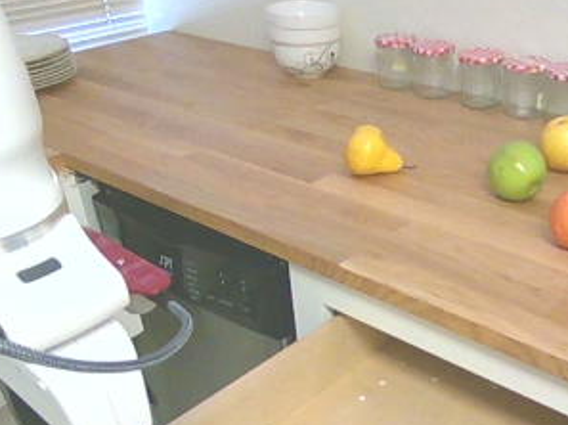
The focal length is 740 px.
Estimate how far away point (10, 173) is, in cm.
37.6
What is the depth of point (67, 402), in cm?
38.2
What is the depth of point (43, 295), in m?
0.373
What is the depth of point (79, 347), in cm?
38.5
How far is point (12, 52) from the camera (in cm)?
36.6
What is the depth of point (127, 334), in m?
0.401
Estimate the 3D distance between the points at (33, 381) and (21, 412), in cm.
11.2
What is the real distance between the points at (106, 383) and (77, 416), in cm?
2.1
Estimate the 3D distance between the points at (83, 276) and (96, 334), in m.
0.031
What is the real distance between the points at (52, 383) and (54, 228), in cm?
8.6
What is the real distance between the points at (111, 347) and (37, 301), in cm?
4.4
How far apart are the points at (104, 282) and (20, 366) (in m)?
0.090
